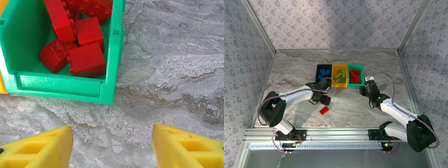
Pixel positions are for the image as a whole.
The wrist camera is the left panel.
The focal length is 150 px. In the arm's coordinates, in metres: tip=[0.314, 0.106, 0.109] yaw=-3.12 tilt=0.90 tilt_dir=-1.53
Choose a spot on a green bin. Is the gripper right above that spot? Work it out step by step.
Green bin: at (56, 83)
Spot straight below the gripper: (114, 140)
Offset right in the picture ≈ -0.059 m
Offset up in the picture ≈ 0.054 m
Picture right, in the arm's axes = (cos(yaw), sin(yaw)) = (cos(-3.12), sin(-3.12)) = (-1.000, -0.022)
Picture up, in the arm's axes = (-sin(yaw), cos(yaw)) = (0.022, -1.000)
Move = offset right · picture right + offset up · picture up = -0.059 · (-1.000, -0.022) + 0.054 · (0.022, -1.000) = (0.060, -0.053) m
New position = tip + move = (0.314, 0.106) + (0.060, -0.053) = (0.374, 0.053) m
Length of the move = √(0.060² + (-0.053)²) = 0.080 m
Lined up (within 0.02 m)? 0.080 ≥ 0.02, so no
